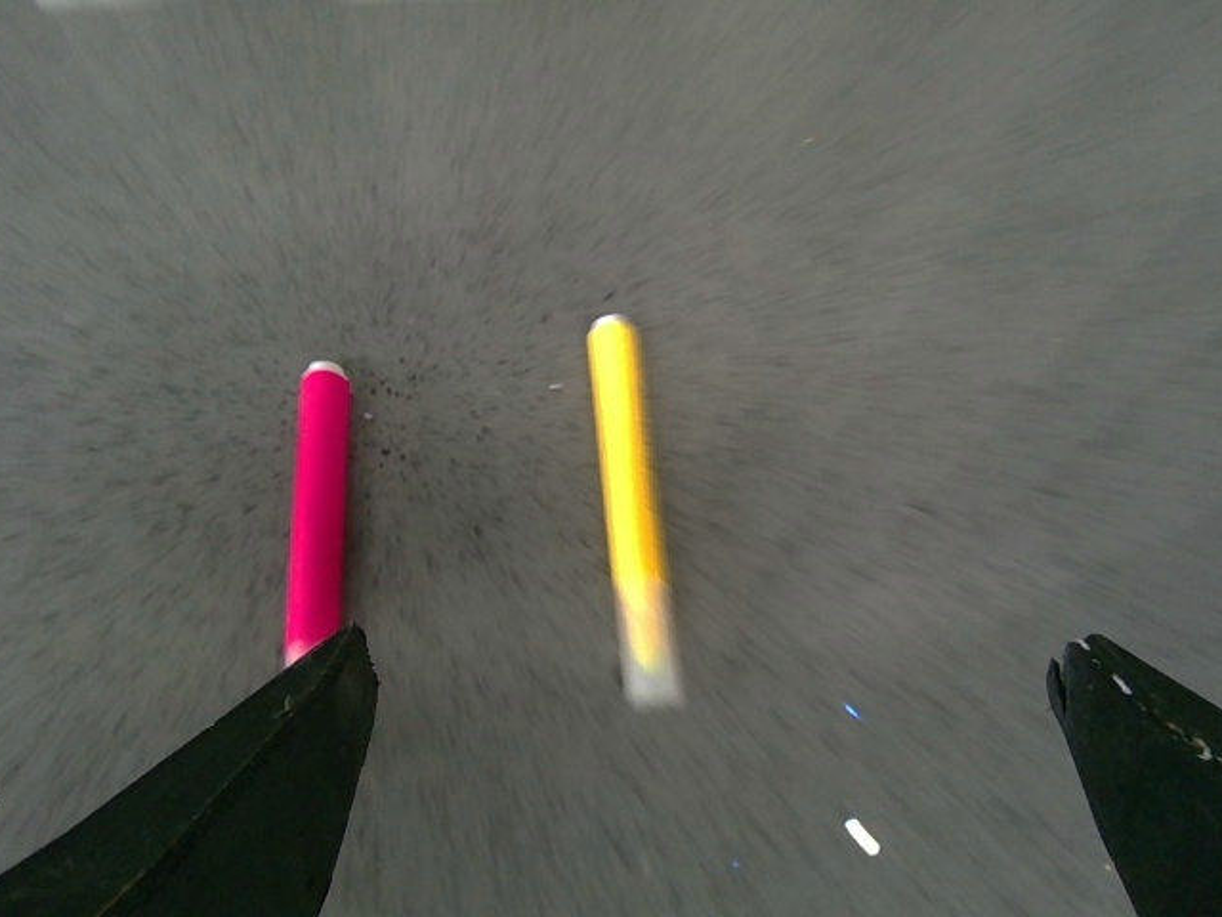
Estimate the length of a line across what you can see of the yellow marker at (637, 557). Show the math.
Actual span: about 13.6 cm
Edge pixels: (609, 316), (655, 707)
Span in pixels = sqrt((655 - 609)^2 + (707 - 316)^2) = 394 px
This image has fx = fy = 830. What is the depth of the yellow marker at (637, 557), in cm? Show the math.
Depth = focal length * actual span / span in pixels = 830 * 13.6 / 394 = 28.6 cm
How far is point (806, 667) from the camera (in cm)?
25.9
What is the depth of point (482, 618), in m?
0.263
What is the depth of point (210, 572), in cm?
26.8
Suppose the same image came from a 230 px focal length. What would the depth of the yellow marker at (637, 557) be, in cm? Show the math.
Depth = focal length * actual span / span in pixels = 230 * 13.6 / 394 = 7.9 cm
